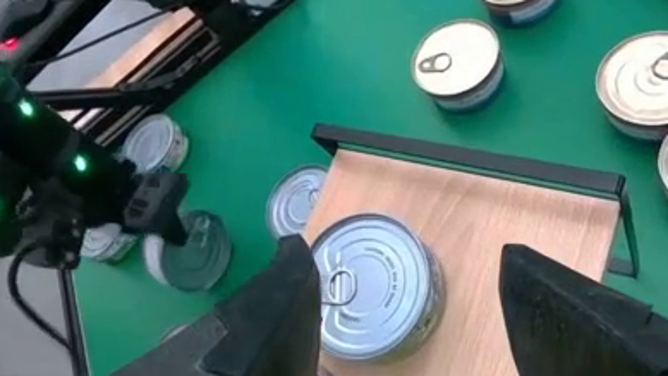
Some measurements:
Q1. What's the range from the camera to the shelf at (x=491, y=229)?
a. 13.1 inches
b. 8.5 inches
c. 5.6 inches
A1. a. 13.1 inches

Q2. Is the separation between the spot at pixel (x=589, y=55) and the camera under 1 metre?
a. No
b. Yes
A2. b. Yes

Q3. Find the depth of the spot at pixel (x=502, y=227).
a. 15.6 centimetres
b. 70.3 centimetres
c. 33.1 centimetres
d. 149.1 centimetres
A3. c. 33.1 centimetres

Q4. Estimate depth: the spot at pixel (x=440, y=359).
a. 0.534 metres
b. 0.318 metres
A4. b. 0.318 metres

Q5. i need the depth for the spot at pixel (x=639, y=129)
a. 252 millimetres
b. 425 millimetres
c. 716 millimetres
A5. b. 425 millimetres

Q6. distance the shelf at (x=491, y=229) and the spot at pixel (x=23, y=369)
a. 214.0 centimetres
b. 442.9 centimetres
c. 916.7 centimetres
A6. a. 214.0 centimetres

